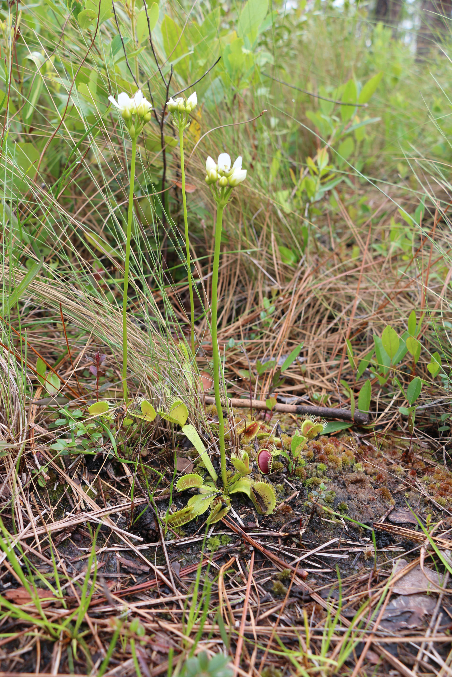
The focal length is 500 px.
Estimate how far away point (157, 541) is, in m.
0.36
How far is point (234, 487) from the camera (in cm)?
37.7
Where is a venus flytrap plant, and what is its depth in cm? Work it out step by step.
Pixel: (221, 196)
Opposite edges: (221, 153), (224, 486)
Span in the image = √((224 − 221)² + (486 − 153)²) = 333 px
Physical span ≈ 20.8 cm
Depth = focal length × physical span ÷ span in the image = 500 × 20.8 ÷ 333 = 31.2 cm
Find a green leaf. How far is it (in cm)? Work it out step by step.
Pixel: (200, 449)
Opposite edges: (186, 425), (216, 480)
Span in the image = √((216 − 186)² + (480 − 425)²) = 63 px
Physical span ≈ 4.8 cm
Depth = focal length × physical span ÷ span in the image = 500 × 4.8 ÷ 63 = 38.1 cm
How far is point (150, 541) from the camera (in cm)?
36.2
